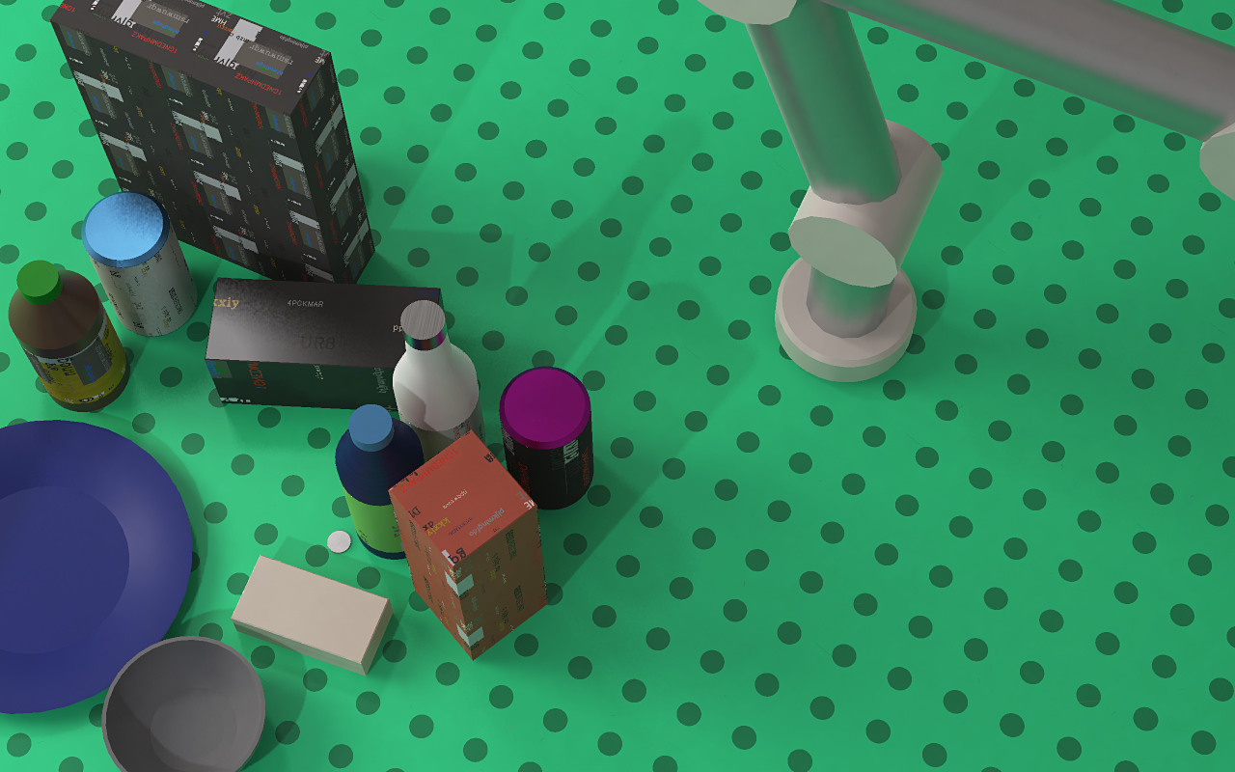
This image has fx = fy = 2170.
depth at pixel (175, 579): 1.61 meters.
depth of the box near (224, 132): 1.54 meters.
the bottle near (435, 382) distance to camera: 1.51 meters.
